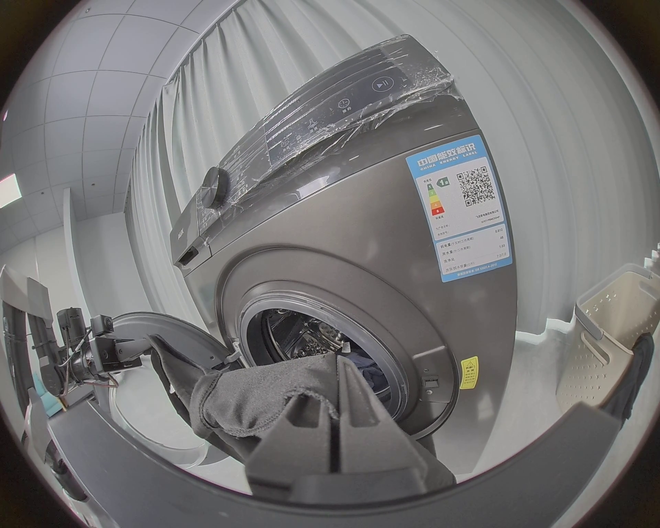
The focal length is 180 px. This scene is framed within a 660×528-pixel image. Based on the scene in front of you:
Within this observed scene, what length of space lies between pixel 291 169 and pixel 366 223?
0.305 ft

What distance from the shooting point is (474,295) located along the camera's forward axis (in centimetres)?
13.3

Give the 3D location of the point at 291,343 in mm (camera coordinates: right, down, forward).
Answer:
(-131, 268, 562)

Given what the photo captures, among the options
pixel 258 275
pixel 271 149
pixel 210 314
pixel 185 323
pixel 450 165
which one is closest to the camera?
pixel 450 165

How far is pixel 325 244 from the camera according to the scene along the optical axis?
0.181 meters

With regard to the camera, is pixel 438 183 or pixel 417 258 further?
pixel 417 258

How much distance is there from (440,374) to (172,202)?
67.34 inches

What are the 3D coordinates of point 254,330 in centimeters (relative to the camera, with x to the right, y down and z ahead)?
(-15.8, 13.9, 34.1)

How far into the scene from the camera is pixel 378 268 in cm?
16.6

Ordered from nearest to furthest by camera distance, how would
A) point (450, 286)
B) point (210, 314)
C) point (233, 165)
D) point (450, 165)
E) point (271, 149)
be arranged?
1. point (450, 165)
2. point (450, 286)
3. point (271, 149)
4. point (233, 165)
5. point (210, 314)

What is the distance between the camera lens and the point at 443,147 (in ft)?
0.363

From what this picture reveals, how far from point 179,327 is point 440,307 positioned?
46.0 centimetres

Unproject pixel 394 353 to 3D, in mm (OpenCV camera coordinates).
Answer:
(77, 109, 195)

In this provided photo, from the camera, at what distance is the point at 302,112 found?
144 mm

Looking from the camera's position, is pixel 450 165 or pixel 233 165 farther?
pixel 233 165

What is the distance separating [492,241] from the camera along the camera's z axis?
0.116m

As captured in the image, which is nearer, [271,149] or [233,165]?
[271,149]

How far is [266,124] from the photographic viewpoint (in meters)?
0.168

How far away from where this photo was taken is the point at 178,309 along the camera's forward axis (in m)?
1.198

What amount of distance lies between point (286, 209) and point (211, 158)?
1151 mm

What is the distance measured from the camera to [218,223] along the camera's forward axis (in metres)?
0.236

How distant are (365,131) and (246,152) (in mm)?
148

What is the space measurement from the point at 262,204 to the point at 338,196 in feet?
0.308
